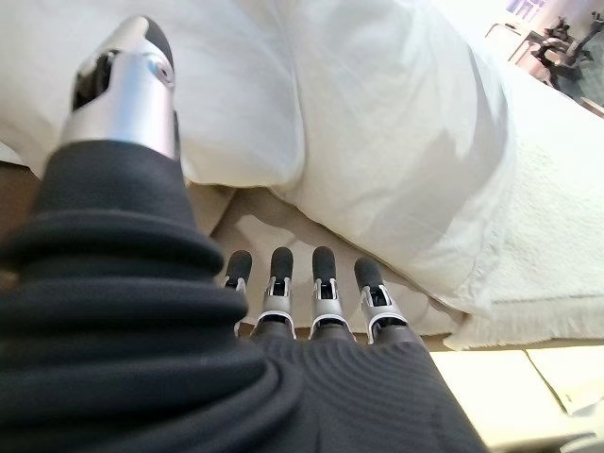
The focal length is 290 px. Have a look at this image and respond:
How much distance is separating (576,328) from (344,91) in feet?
1.74

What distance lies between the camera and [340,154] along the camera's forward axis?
27.6 centimetres

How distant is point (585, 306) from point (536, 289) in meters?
0.12

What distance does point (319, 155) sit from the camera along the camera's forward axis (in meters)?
0.27

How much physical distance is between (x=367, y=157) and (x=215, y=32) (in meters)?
0.16

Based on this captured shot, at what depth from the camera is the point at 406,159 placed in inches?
11.60

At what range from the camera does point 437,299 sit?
1.220 ft

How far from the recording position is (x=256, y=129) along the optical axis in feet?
0.79

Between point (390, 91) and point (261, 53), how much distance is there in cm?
11.9

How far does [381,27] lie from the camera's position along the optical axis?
0.25 meters

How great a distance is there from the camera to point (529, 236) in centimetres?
42.3

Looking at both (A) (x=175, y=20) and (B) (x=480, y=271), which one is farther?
(B) (x=480, y=271)

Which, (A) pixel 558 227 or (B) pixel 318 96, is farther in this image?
(A) pixel 558 227

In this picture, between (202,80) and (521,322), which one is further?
(521,322)

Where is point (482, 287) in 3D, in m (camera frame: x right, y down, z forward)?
(0.250, 0.100, 0.376)

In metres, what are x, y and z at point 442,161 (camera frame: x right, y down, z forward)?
(0.166, -0.047, 0.312)

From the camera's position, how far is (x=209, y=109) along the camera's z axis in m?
0.22

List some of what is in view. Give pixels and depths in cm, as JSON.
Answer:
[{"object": "duvet", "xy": [377, 151], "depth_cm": 28.4}]
